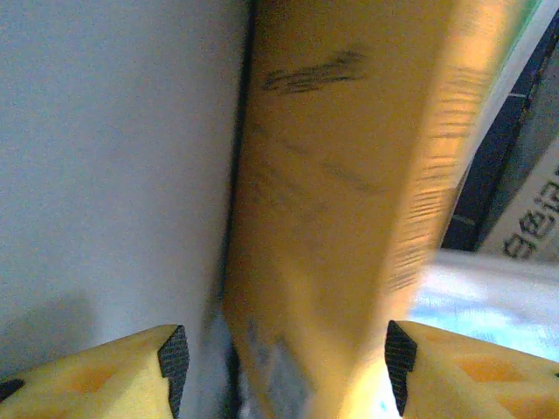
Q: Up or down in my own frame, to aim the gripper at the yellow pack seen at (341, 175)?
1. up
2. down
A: 1
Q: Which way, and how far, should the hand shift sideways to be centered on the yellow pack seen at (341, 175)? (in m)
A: 0.017 metres to the right
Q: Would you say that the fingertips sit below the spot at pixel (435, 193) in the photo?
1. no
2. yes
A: 2
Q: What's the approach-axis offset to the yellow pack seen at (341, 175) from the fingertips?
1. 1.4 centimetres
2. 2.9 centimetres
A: 2
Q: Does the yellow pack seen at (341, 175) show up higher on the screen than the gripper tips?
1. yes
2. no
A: 1
